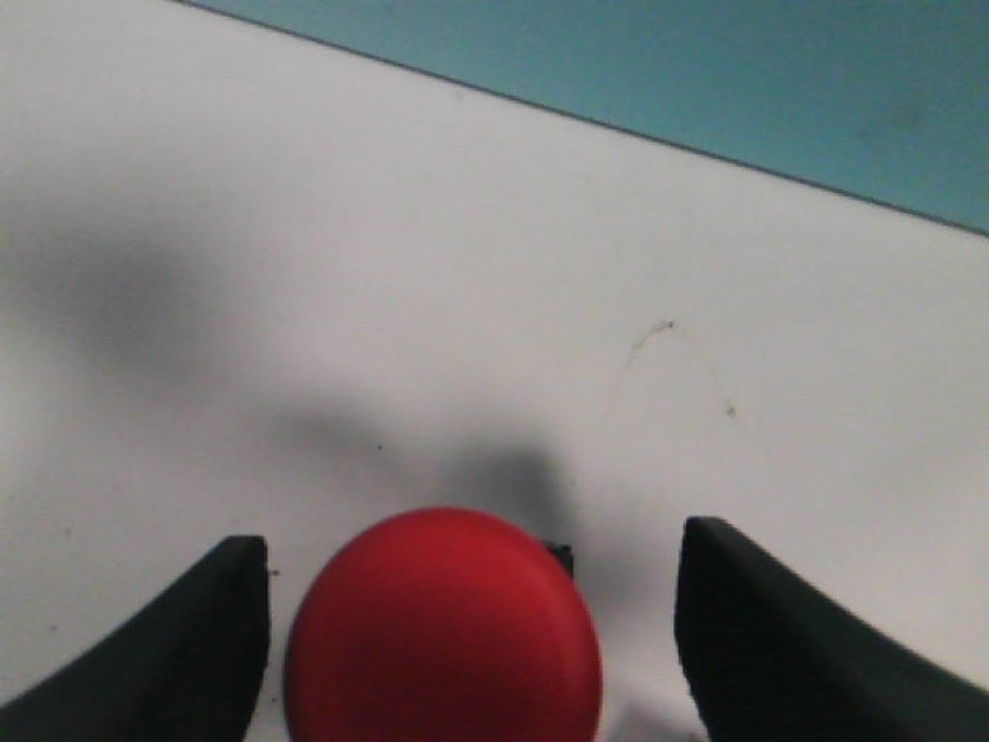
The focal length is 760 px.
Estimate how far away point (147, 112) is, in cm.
18.6
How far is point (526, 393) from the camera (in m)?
0.173
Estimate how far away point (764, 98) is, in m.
0.182
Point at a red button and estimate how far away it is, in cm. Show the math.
Position in the image: (444, 629)
Edges: (295, 625), (592, 625)
Size in the image = 592 - 295 = 297 px
Actual size ≈ 3.9 cm
Distance = focal length × actual size / size in the image = 760 × 3.9 / 297 = 10.0 cm
